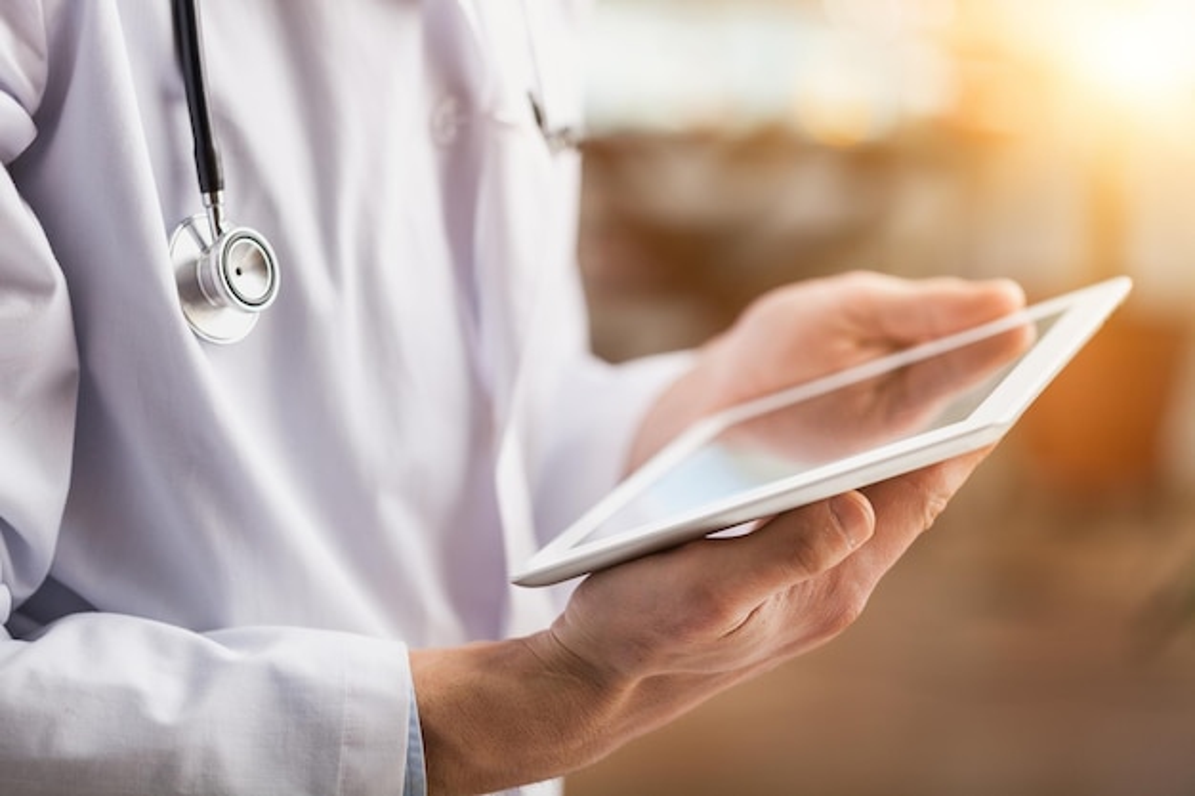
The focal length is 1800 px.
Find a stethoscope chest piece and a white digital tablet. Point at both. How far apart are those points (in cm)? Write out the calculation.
Stethoscope chest piece: pixel (222, 277), depth ≈ 58.5 cm
White digital tablet: pixel (833, 438), depth ≈ 68.0 cm
Difference in the image plane ≈ 21.8 cm
Depth difference = 68.0 − 58.5 = 9.5 cm
Straight-line distance = √(difference in the image plane² + depth difference²) = √(21.8² + 9.5²) = 23.8 cm
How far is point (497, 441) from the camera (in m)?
0.703
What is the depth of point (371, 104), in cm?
65.3
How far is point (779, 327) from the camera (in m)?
0.801
